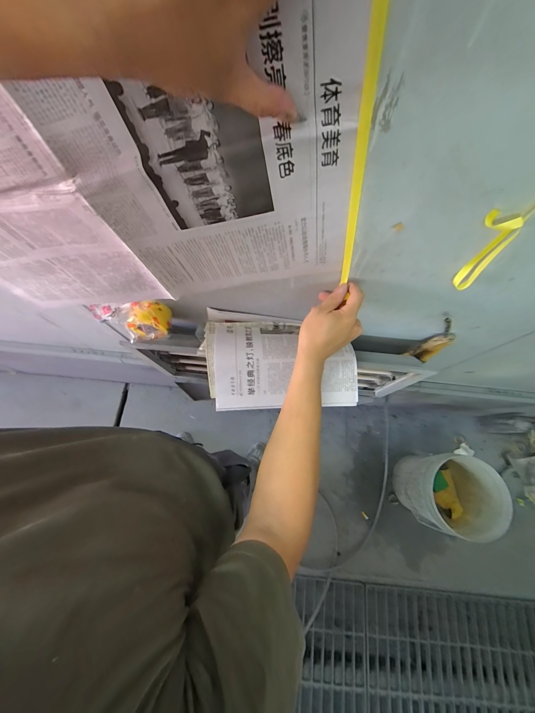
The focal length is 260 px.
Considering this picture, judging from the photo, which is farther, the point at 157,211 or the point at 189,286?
the point at 189,286

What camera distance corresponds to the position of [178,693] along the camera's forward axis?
5.95 inches

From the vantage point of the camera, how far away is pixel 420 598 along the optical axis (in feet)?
4.530

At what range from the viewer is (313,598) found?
3.989 feet

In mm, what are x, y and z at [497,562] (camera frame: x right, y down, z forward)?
(1039, 927, 1188)

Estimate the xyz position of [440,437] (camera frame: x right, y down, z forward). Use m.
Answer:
(0.895, 0.421, 1.365)

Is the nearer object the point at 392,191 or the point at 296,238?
the point at 392,191

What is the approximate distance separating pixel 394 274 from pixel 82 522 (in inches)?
18.21

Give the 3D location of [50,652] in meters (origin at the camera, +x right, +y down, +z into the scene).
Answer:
(-0.111, 0.152, 0.135)

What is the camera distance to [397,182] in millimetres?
265

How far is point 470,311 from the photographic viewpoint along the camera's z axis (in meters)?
0.467

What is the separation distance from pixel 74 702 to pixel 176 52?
35.8cm

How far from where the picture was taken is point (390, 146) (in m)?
0.237

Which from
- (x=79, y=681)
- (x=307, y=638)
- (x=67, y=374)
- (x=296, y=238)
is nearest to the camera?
(x=79, y=681)

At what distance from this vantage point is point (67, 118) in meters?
0.218

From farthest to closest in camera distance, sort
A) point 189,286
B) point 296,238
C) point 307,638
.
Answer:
1. point 307,638
2. point 189,286
3. point 296,238

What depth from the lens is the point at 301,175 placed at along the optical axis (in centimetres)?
26.3

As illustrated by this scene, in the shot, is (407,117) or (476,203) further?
(476,203)

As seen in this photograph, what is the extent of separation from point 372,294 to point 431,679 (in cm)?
176.1

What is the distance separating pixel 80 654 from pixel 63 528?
7.4 cm

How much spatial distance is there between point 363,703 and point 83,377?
6.783 ft

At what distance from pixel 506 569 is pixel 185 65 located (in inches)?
72.97

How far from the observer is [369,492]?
4.234ft
